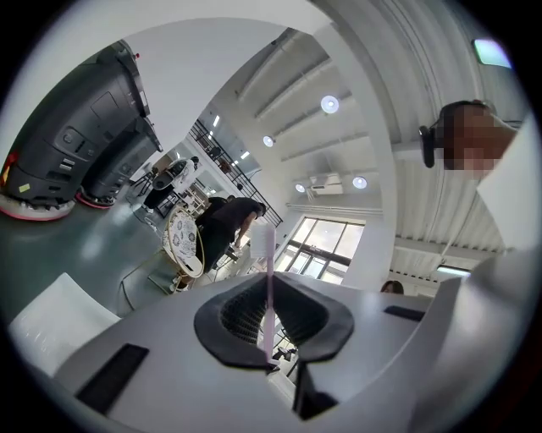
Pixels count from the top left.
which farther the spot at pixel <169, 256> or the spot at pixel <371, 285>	The spot at pixel <371, 285>
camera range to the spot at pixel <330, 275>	446 cm
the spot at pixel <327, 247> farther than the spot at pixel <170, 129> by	328 cm
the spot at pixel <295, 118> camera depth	497 cm
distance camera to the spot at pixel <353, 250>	446 cm
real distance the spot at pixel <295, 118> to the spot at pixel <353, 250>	619 cm
